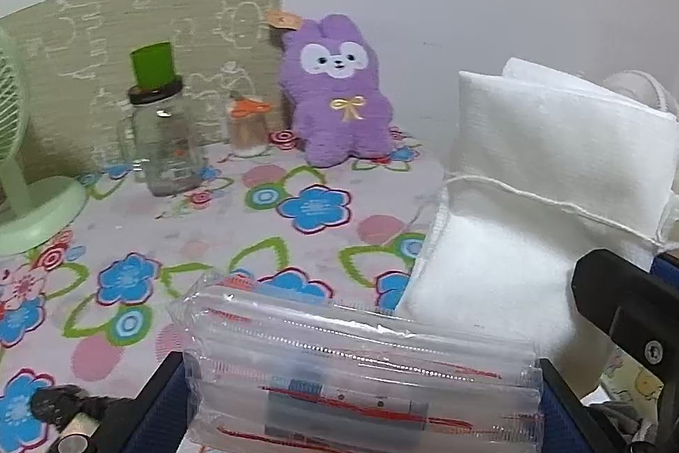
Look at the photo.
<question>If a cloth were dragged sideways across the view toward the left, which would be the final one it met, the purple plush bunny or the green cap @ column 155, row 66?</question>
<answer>the green cap</answer>
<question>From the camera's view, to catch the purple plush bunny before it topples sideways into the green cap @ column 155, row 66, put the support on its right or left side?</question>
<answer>left</answer>
